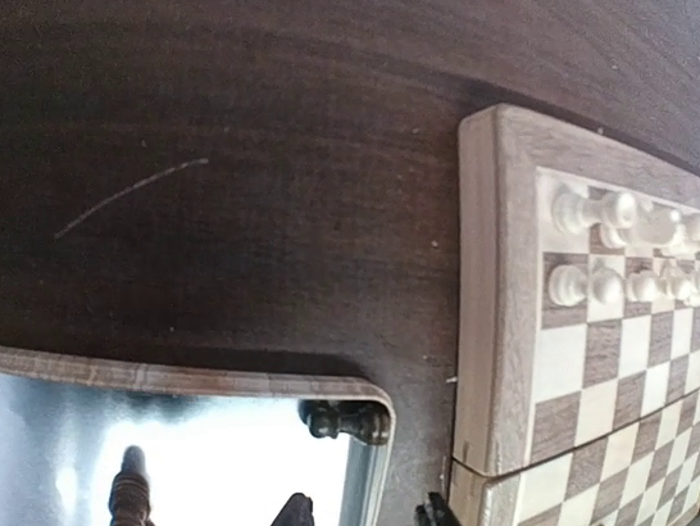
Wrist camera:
distance from camera to the surface at (x=349, y=271):
15.1 centimeters
distance from camera to the surface at (x=492, y=162):
14.8 centimeters
distance from camera to the surface at (x=137, y=245):
12.4 centimeters
distance from camera to the surface at (x=183, y=108):
12.8 centimeters
